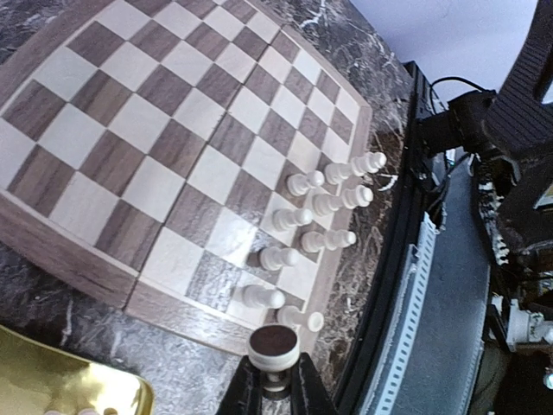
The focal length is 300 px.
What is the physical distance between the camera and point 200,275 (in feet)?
0.560

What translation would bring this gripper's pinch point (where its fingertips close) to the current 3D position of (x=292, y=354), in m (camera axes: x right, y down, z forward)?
(0.004, -0.013, -0.015)

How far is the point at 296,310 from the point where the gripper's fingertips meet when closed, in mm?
103

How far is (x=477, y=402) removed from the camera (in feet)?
1.703

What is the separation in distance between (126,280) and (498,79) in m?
0.735

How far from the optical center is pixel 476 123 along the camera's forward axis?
0.329 metres

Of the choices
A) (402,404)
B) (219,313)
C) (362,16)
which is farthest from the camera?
(362,16)

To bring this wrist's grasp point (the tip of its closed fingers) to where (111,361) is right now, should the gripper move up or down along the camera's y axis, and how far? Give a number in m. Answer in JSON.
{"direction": "down", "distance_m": 0.041}

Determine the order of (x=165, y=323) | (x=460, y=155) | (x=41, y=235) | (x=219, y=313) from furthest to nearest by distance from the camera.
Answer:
(x=460, y=155) → (x=219, y=313) → (x=165, y=323) → (x=41, y=235)

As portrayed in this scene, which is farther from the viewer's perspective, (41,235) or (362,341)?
(362,341)

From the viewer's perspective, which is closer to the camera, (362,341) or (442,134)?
(362,341)

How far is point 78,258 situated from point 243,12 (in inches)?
9.34

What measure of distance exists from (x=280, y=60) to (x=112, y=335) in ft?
0.824

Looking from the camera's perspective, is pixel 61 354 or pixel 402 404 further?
pixel 402 404

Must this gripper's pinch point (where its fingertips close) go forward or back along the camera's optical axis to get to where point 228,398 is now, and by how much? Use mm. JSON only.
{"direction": "back", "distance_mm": 27}

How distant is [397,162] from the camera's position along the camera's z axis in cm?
38.3

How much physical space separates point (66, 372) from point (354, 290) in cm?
26.1

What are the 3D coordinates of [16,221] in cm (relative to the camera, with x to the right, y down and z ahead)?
(-12.9, 0.7, 11.3)

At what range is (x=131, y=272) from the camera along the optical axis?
5.78 inches

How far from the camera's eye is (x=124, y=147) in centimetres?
15.6

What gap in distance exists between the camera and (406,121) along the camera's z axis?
16.96 inches

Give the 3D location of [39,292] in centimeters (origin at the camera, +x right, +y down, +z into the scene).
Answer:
(-13.4, 4.9, 13.3)

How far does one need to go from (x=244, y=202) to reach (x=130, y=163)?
0.079 meters

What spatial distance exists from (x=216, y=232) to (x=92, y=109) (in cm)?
10.8

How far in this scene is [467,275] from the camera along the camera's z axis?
48.8 centimetres

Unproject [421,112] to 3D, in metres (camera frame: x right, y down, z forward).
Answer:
(0.268, -0.168, 0.458)

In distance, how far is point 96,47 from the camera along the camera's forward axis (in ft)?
0.491
